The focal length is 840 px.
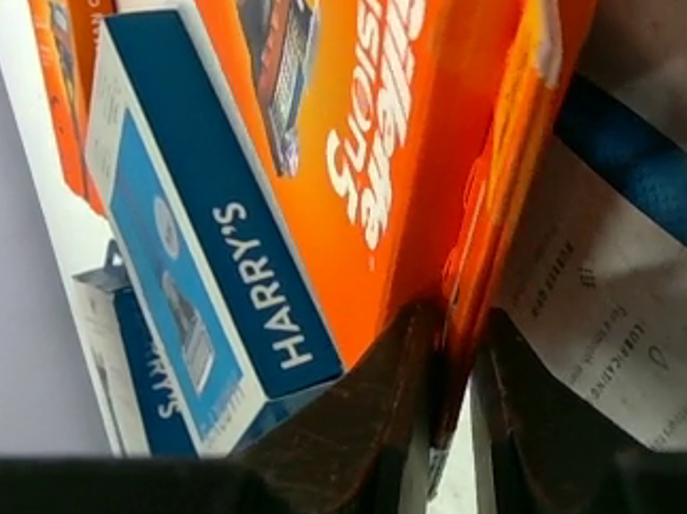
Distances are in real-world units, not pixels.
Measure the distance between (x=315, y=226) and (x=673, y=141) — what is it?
0.266 feet

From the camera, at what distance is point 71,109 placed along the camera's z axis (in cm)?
52.3

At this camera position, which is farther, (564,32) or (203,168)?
(203,168)

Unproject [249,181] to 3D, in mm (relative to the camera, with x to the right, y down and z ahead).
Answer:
(-38, -32, 358)

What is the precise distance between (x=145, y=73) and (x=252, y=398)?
0.148 m

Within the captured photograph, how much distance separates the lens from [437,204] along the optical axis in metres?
0.125

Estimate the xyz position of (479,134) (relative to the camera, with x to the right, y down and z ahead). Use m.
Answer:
(0.019, -0.017, 0.116)

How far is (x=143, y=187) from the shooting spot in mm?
387

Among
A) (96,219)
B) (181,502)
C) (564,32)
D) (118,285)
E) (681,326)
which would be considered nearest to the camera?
(181,502)

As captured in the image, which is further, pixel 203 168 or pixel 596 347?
pixel 203 168

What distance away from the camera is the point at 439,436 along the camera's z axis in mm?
142

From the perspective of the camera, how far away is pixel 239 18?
206 millimetres

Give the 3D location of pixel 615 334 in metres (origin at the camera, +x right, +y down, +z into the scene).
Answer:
(0.047, 0.014, 0.142)

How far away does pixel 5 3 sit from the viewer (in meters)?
0.744

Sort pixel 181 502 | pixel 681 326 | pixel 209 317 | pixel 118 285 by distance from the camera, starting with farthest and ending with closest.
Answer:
pixel 118 285, pixel 209 317, pixel 681 326, pixel 181 502

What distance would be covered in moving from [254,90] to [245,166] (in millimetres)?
155

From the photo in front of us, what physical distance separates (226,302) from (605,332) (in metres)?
0.208

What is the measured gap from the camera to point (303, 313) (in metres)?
0.338

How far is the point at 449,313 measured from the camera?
5.26 inches

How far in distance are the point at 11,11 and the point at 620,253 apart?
70.3cm

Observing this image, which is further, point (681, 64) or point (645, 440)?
point (645, 440)

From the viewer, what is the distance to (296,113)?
174 mm

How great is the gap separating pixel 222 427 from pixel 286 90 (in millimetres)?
227
